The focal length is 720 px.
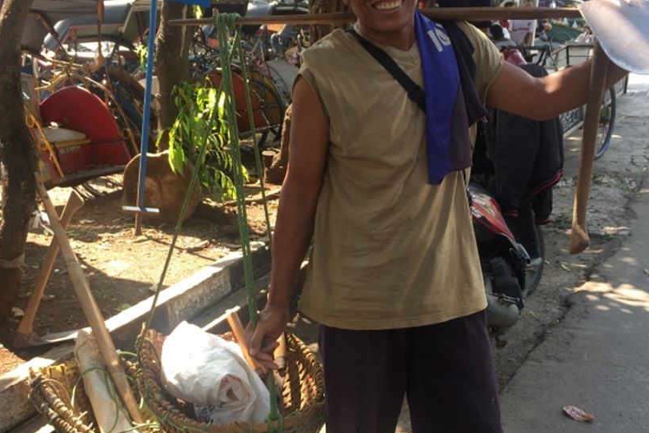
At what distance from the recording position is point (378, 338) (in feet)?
5.97

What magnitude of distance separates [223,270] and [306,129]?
8.32 feet

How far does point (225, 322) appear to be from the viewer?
388 centimetres

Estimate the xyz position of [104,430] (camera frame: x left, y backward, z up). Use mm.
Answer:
(816, -2734, -793)

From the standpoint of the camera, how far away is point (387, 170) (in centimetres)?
172

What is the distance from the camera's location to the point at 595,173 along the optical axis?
24.1 feet

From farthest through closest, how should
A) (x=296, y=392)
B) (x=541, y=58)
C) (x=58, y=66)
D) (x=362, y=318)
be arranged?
(x=541, y=58) > (x=58, y=66) > (x=296, y=392) > (x=362, y=318)

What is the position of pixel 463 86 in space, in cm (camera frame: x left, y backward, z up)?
(-35, -180, 32)

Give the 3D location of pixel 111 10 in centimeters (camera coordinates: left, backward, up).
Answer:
(272, -933, 264)

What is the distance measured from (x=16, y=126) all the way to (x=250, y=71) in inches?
160

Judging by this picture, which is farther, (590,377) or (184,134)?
(184,134)

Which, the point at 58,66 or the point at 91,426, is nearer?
the point at 91,426

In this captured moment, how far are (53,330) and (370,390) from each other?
2.21 metres

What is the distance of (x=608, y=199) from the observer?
255 inches

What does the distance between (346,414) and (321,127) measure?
75cm

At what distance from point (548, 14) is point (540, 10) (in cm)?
3

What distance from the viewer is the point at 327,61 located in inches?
67.6

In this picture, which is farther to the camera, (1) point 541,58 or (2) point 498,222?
(1) point 541,58

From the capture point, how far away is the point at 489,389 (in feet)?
6.11

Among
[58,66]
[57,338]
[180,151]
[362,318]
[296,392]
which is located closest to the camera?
[362,318]

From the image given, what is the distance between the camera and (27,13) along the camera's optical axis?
3.23 metres

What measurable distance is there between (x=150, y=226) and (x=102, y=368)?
2.30 meters

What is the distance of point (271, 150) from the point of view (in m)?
7.47
